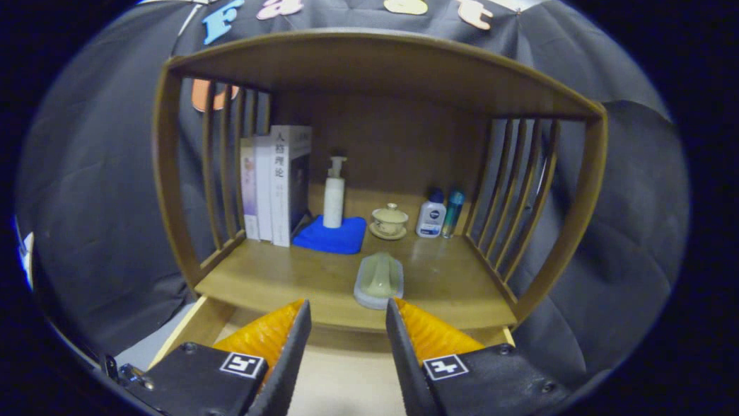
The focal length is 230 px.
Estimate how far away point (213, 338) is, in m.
0.275
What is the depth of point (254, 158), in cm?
37.5
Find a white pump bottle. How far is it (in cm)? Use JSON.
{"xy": [335, 185], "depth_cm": 50.2}
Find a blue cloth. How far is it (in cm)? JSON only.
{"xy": [338, 241], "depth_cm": 45.7}
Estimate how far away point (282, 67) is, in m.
0.260
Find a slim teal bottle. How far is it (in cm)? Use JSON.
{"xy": [454, 204], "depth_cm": 51.4}
